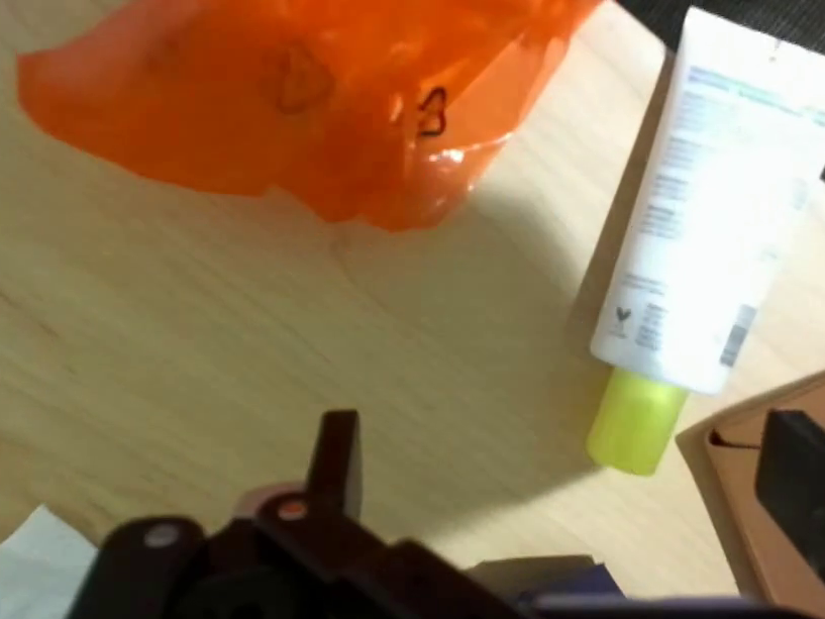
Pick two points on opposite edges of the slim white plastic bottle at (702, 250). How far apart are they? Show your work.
Actual size ≈ 12.4 cm
Opposite edges: (624, 468), (779, 41)
Apparent size = √((779 − 624)² + (468 − 41)²) = 454 px
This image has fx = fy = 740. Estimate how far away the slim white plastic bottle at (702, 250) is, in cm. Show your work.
Distance = focal length × actual size ÷ apparent size = 740 × 12.4 ÷ 454 = 20.2 cm
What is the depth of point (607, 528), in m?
0.248
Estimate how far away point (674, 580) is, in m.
0.252
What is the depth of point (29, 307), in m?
0.236
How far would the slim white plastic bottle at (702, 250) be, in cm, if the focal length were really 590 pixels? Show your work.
Distance = focal length × actual size ÷ apparent size = 590 × 12.4 ÷ 454 = 16.1 cm
